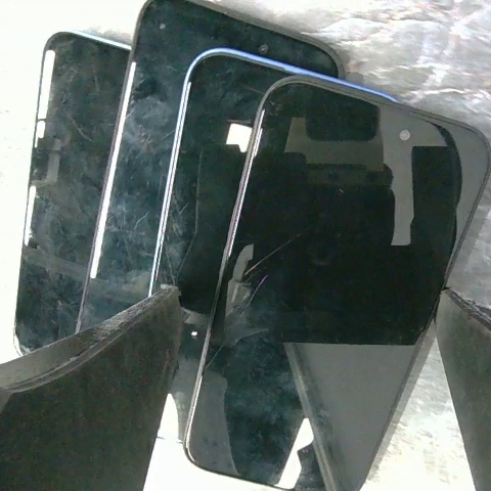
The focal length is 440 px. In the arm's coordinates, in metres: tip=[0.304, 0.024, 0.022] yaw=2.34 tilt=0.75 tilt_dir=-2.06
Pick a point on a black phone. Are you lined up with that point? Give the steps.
Black phone: at (182, 26)
Going straight down, the gripper lands at: (307, 296)
Gap right in the picture ≈ -0.042 m
Gap up in the picture ≈ 0.088 m
Picture right, in the arm's axes = (cos(yaw), sin(yaw)) = (cos(2.34), sin(2.34)) = (-0.696, 0.718)
Picture up, in the arm's axes = (-sin(yaw), cos(yaw)) = (-0.718, -0.696)
Move = gap right × picture right + gap up × picture up = -0.042 × (-0.696, 0.718) + 0.088 × (-0.718, -0.696) = (-0.034, -0.091) m
Target = tip + move = (0.304, 0.024) + (-0.034, -0.091) = (0.270, -0.067) m
Length of the move = √((-0.034)² + (-0.091)²) = 0.097 m
Lined up (within 0.02 m)? 0.097 ≥ 0.02, so no
